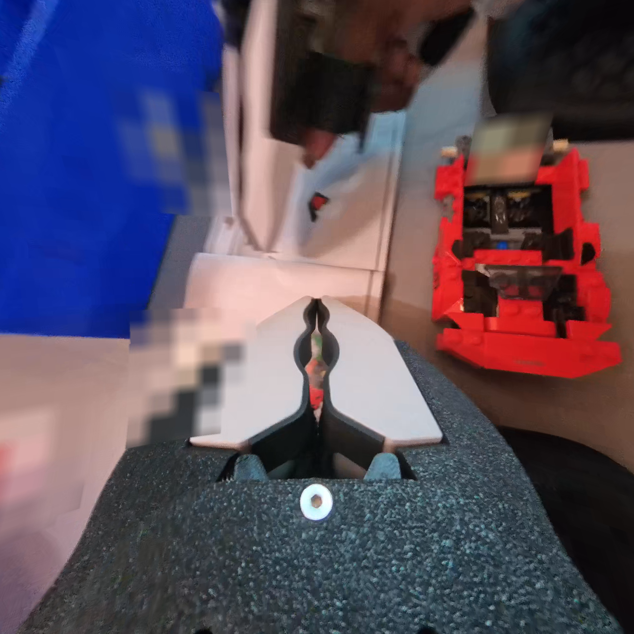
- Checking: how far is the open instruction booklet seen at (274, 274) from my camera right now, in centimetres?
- Maybe 16.9 centimetres.
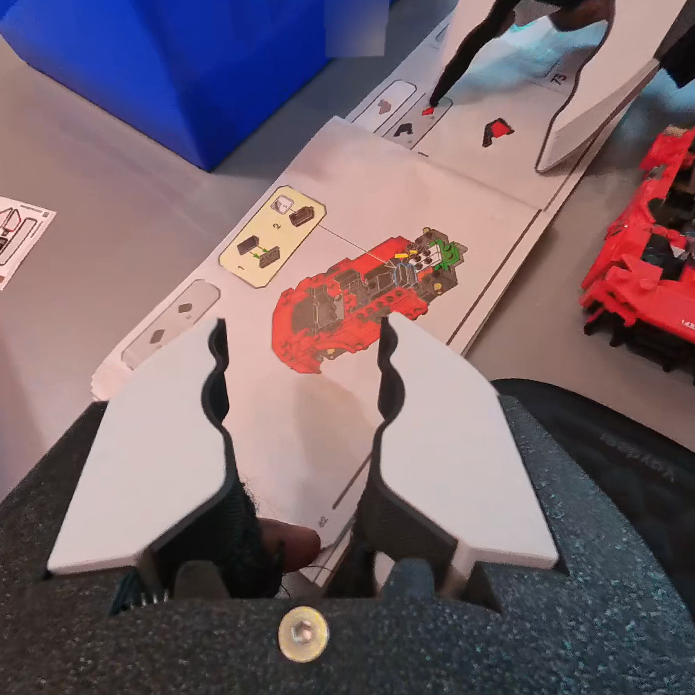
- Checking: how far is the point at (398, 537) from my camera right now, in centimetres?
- Maybe 7.3 centimetres.
